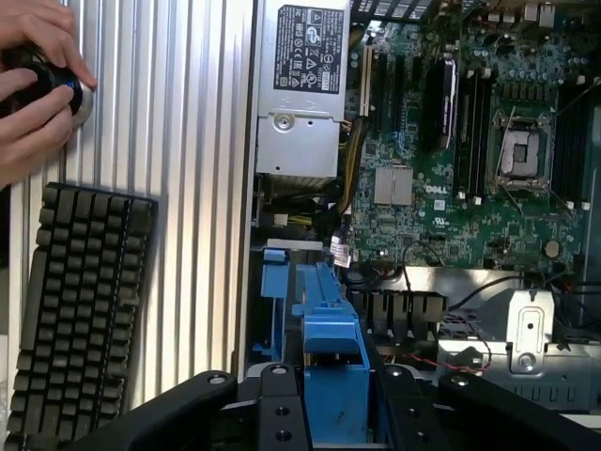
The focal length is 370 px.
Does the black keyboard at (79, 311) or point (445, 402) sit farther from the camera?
The black keyboard at (79, 311) lies farther out.
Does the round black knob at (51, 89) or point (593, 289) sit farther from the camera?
Point (593, 289) lies farther out.
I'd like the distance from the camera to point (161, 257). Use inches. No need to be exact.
I'd estimate 18 inches.
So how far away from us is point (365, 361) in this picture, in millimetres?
Estimated at 118 millimetres.
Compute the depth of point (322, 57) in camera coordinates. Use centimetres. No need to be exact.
28 centimetres from the camera.
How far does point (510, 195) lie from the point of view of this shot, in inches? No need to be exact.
The camera is 16 inches from point (510, 195).
